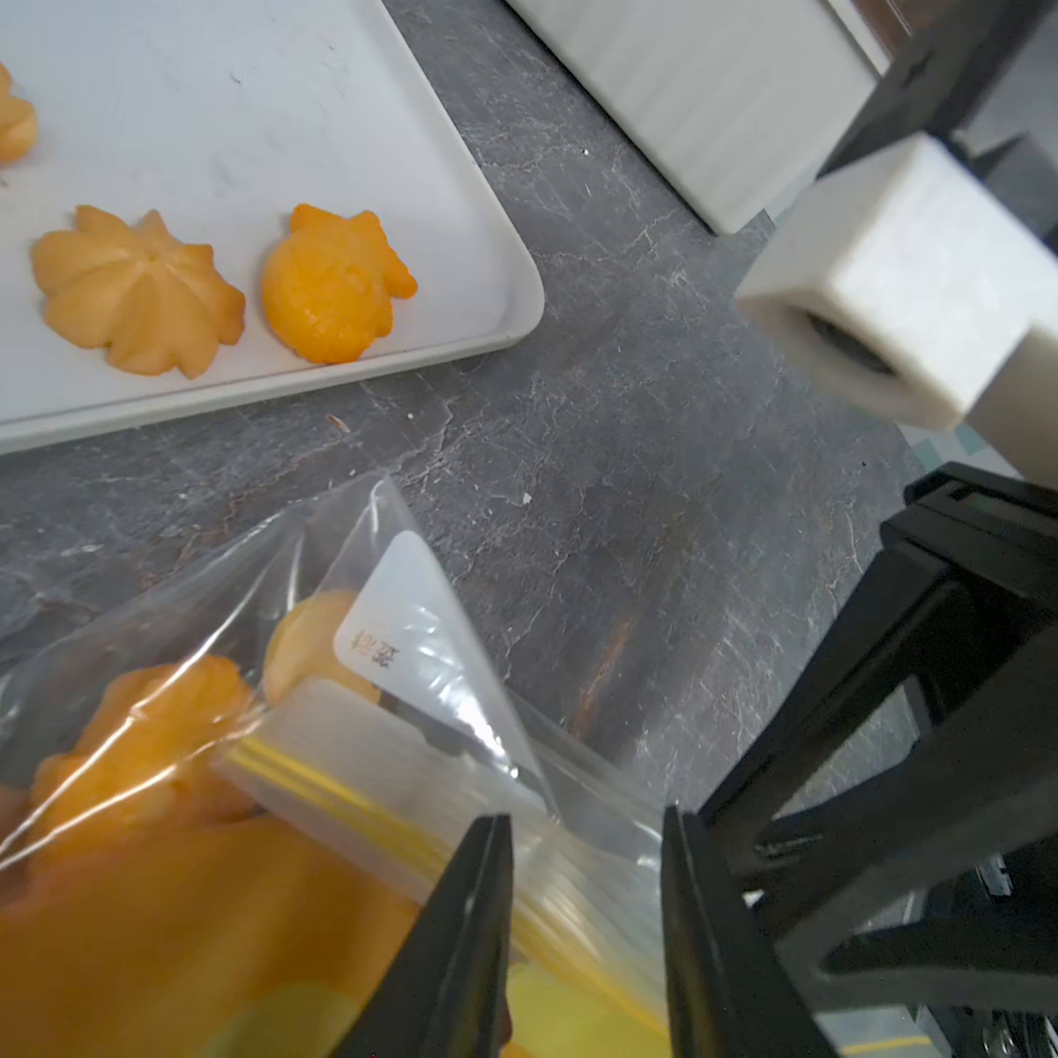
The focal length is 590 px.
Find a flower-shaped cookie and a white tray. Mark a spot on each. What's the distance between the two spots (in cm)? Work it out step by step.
Flower-shaped cookie: at (141, 295), depth ≈ 14.0 cm
White tray: at (217, 112), depth ≈ 18.7 cm
Difference in the image plane ≈ 7.2 cm
Depth difference = 18.7 - 14.0 = 4.7 cm
Distance = sqrt(difference in the image plane^2 + depth difference^2) = sqrt(7.2^2 + 4.7^2) = 8.6 cm
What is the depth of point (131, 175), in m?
0.161
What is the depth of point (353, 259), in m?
0.178
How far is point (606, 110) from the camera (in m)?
0.379
